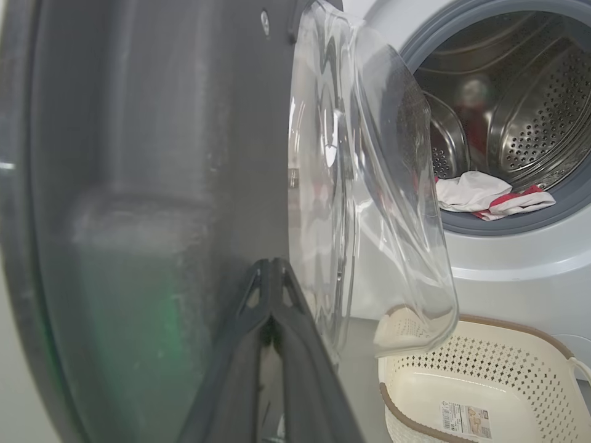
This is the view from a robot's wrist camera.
What distance is the surface at (495, 135) from the camera at? Report lengths in metres. -> Around 0.657m.
What's the distance from my viewpoint to the surface at (490, 218)? Report lengths in metres. -> Roughly 0.464m from the viewpoint.
Measure the straight-line distance from the surface at (495, 135) to the surface at (572, 296). Report lengths in metres. -> ~0.372m
